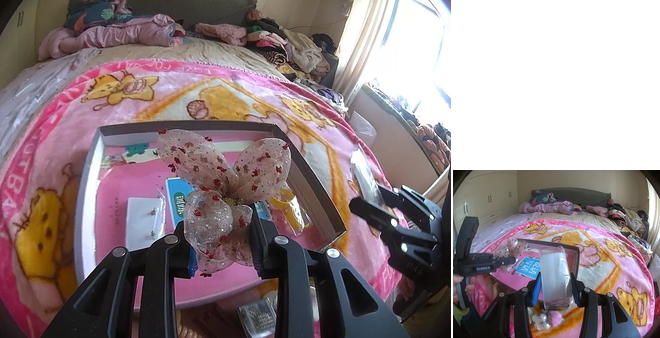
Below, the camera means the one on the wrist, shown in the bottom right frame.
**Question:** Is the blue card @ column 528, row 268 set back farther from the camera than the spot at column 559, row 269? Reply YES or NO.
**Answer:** YES

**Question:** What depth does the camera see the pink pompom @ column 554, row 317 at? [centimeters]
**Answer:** ~12.7 cm

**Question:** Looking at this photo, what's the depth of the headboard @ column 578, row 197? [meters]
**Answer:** ~1.468 m

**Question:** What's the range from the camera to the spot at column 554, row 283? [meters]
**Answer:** ~0.104 m

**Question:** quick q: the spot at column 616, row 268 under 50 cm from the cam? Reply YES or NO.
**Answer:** YES

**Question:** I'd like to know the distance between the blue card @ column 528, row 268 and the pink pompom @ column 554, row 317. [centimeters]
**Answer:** ~18.0 cm

